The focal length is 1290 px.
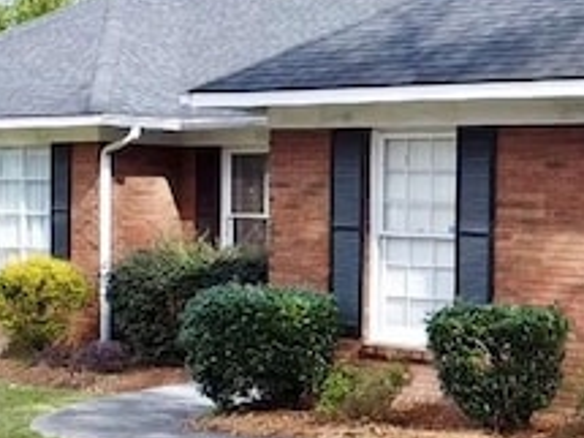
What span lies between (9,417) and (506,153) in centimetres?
516

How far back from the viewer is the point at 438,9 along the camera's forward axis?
514 inches

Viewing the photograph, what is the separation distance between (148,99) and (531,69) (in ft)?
21.5

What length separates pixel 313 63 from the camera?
12.7 m

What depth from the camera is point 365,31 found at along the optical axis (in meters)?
13.1

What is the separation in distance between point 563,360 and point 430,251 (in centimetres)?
192

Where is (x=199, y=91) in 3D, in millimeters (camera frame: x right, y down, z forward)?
(-903, -1269, 12978)

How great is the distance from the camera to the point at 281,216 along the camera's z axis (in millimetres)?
13166

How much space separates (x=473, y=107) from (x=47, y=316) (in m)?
6.60

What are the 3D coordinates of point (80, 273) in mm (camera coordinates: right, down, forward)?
(-2526, 656, 15837)

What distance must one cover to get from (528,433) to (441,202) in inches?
103

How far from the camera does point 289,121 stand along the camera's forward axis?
42.4 ft

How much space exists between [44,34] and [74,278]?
17.0ft

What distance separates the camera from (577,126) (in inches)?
430

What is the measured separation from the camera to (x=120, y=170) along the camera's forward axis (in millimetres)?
15823

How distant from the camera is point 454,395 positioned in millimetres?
10552

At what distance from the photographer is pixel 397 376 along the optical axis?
11085 mm

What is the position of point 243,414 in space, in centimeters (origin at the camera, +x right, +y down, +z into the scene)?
(-43, 176, 1164)
